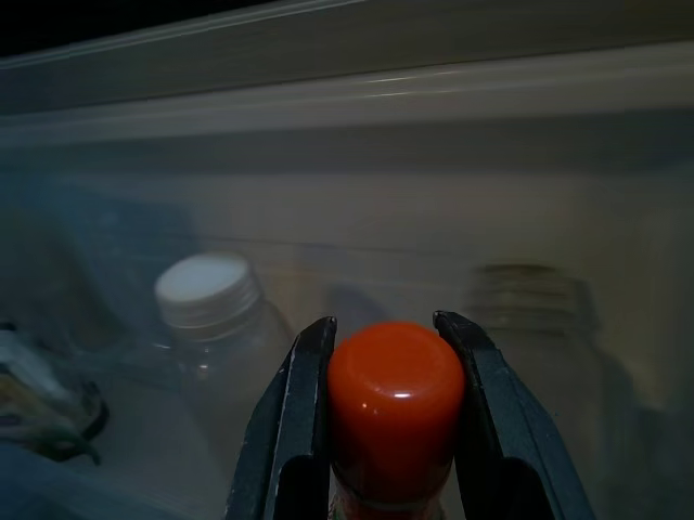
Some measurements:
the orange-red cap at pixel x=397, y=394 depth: 7.1 cm
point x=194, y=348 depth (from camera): 15.7 cm
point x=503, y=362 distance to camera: 8.1 cm
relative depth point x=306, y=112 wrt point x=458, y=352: 8.1 cm
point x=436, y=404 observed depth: 7.1 cm
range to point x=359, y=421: 7.2 cm
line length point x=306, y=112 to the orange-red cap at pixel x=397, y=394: 12.3 cm
